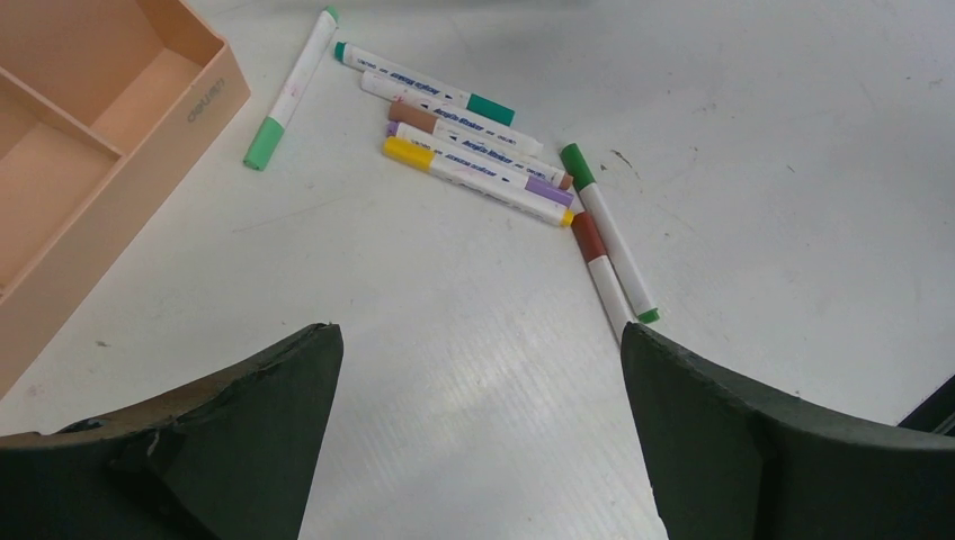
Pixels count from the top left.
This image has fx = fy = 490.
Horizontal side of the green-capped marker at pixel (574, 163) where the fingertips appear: left
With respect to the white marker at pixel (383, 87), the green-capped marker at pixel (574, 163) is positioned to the right in the frame.
